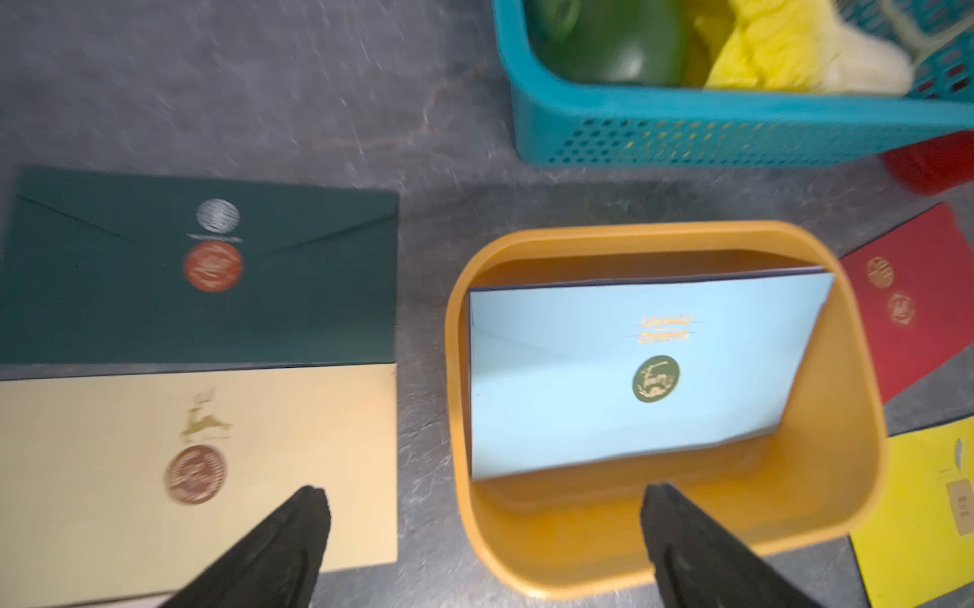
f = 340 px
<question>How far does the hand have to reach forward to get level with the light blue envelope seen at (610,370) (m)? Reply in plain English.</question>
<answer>The fingertips would draw even with the light blue envelope seen at (610,370) after a forward move of 0.093 metres.</answer>
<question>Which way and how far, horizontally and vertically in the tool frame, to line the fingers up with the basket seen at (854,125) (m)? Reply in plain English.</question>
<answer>The sideways and vertical offset from the gripper's axis to the basket seen at (854,125) is 0.212 metres to the right and 0.086 metres up.</answer>
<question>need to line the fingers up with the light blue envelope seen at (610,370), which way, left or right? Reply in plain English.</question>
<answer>The light blue envelope seen at (610,370) is positioned to the gripper's right.</answer>
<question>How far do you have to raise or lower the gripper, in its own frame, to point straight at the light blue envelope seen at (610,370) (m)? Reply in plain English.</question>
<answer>The gripper's vertical error to the light blue envelope seen at (610,370), expressed in its own frame, is 0.029 metres down.</answer>
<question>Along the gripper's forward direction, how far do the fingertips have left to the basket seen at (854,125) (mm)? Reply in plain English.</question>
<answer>In the gripper's forward direction, the gap from the tips to the basket seen at (854,125) measures 155 millimetres.</answer>
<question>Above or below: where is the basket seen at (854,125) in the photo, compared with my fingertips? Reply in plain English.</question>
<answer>The basket seen at (854,125) appears above the fingertips in the photo.</answer>
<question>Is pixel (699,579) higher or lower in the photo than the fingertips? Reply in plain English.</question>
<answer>Pixel (699,579) is lower in the photo.</answer>
